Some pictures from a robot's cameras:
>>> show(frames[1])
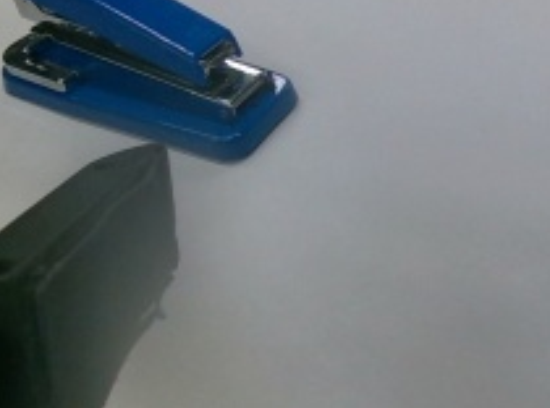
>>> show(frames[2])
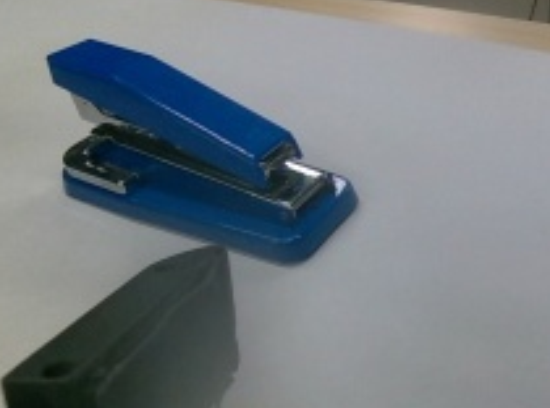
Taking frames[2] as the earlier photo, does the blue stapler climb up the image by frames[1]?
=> yes
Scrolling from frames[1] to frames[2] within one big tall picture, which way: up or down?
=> up
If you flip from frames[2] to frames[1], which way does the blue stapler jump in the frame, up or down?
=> up
